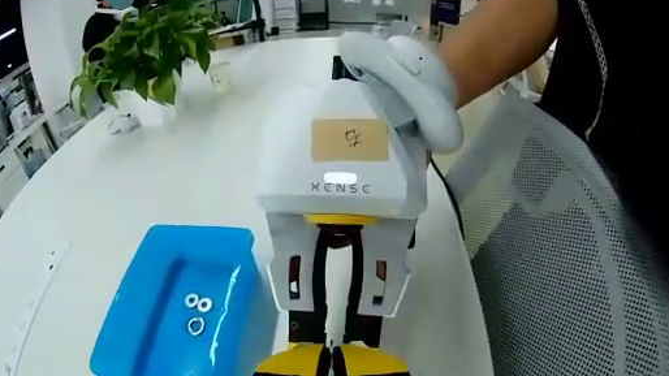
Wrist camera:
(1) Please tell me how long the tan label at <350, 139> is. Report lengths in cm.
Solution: Looks like 2.5 cm.
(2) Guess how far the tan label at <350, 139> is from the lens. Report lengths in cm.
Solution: It's about 8.7 cm away.
